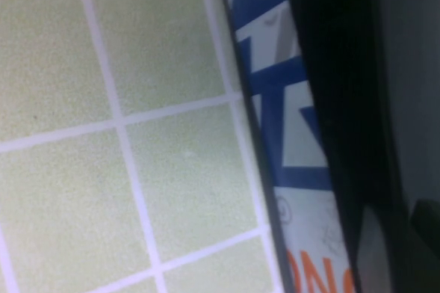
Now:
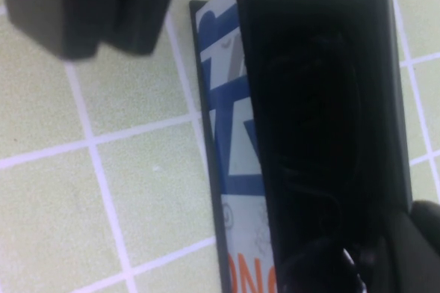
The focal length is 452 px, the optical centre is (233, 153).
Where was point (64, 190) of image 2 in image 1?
[89, 175]
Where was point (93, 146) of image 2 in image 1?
[122, 127]
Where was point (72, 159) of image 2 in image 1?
[98, 141]
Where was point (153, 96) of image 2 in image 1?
[188, 72]
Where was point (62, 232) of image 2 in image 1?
[86, 222]
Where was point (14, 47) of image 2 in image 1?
[36, 12]
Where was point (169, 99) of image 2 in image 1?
[205, 76]
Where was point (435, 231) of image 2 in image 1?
on the gripper
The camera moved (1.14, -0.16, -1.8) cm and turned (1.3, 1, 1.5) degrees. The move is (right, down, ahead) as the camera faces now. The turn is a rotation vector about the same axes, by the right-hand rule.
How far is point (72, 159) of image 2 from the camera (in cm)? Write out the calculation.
In image 1: (98, 141)
Lens distortion: small
Without the rotation = (98, 141) rotated by (-1.3, -1, -1.5) degrees = (89, 155)
Shift in x = 89 - 72 = 17 px
Pixels from centre = 89 - 233 = -144 px
Depth = (focal length * move right - pixels from centre * move ahead) / shift = (452 * 1.14 - (-144) * (-1.8)) / 17 = (515.28 - 259.2) / 17 = 256.08 / 17 = 15.1 cm
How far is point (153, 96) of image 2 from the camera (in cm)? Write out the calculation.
In image 1: (188, 72)
Lens distortion: small
Without the rotation = (188, 72) rotated by (-1.3, -1, -1.5) degrees = (178, 84)
Shift in x = 178 - 153 = 25 px
Pixels from centre = 178 - 233 = -55 px
Depth = (focal length * move right - pixels from centre * move ahead) / shift = (452 * 1.14 - (-55) * (-1.8)) / 25 = (515.28 - 99) / 25 = 416.28 / 25 = 16.7 cm
